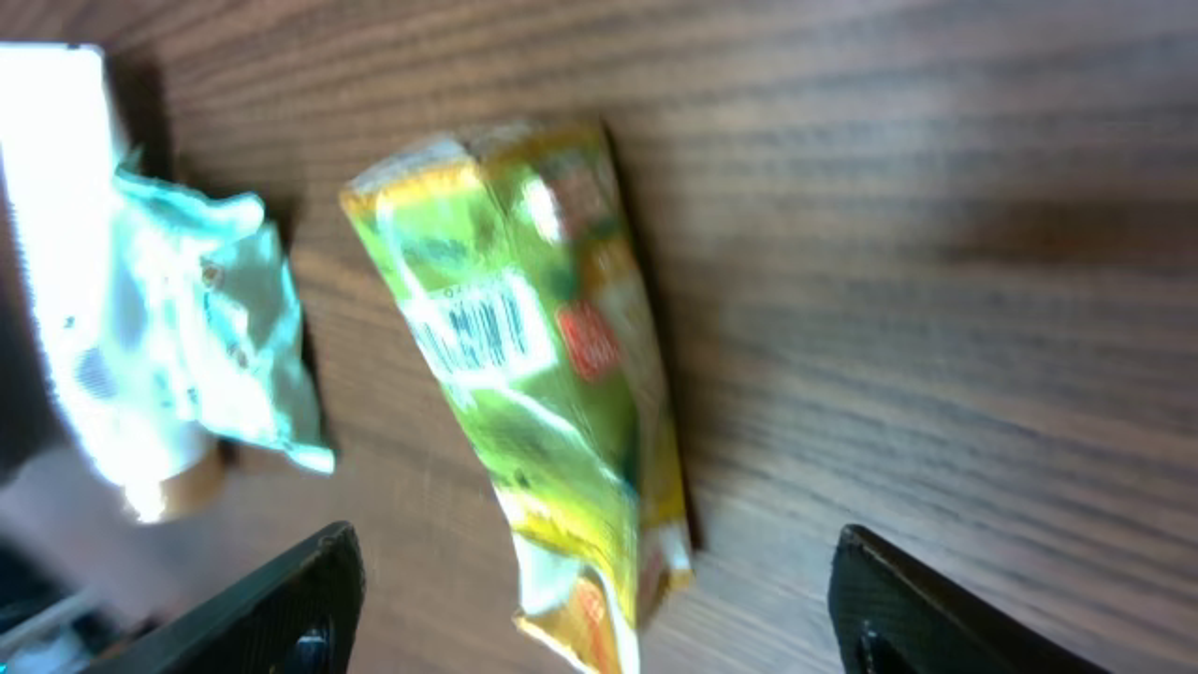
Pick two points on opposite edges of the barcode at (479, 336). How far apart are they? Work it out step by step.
True size: about 2.1 cm
Endpoints: (465, 287), (492, 382)
Size in pixels = sqrt((492 - 465)^2 + (382 - 287)^2) = 99 px
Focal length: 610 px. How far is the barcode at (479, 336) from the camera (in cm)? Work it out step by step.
Distance from the camera = focal length * true size / size in pixels = 610 * 2.1 / 99 = 12.9 cm
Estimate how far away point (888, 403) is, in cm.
13.8
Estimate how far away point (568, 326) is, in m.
0.120
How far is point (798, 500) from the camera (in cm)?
15.8
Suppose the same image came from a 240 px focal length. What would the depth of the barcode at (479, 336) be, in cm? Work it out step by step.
Distance from the camera = focal length * true size / size in pixels = 240 * 2.1 / 99 = 5.1 cm
